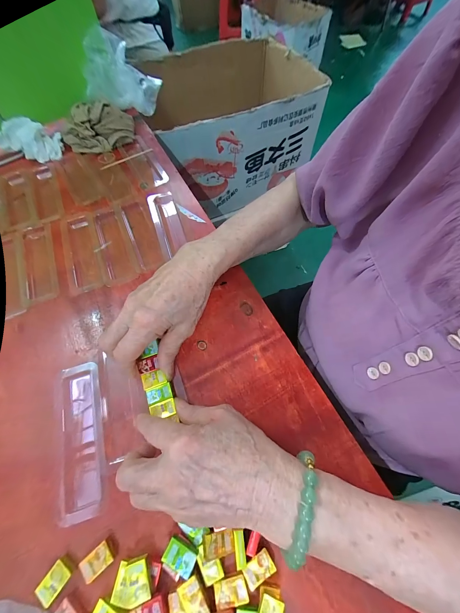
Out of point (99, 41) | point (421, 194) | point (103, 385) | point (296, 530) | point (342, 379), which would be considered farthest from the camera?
point (99, 41)

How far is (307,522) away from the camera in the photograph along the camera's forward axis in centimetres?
14.8

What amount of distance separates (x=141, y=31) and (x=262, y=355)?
1.024 metres

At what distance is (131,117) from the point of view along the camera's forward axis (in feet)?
1.441

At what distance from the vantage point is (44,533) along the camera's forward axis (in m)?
0.211

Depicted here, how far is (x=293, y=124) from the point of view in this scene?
658 mm

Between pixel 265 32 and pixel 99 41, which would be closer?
pixel 99 41

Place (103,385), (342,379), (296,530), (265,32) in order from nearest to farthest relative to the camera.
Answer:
1. (296,530)
2. (103,385)
3. (342,379)
4. (265,32)

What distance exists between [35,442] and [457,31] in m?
0.458

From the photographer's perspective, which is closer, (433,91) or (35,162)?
(433,91)

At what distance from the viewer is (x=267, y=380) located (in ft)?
0.865

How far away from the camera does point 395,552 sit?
148 mm

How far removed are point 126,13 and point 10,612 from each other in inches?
49.81

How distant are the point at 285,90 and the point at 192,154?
0.463 meters

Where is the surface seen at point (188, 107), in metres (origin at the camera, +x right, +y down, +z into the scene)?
(-0.171, -0.819, 0.979)

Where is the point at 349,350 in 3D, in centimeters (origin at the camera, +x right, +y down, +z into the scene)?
(14.1, 5.2, 28.1)

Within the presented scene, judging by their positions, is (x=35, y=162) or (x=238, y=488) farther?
(x=35, y=162)

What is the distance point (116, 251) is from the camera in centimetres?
33.7

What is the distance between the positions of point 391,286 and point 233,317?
16.7cm

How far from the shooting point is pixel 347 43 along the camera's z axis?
6.168ft

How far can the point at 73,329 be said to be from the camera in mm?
293

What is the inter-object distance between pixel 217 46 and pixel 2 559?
1.090 m

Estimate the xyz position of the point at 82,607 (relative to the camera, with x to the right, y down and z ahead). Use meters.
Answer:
(-0.117, 0.239, 0.189)
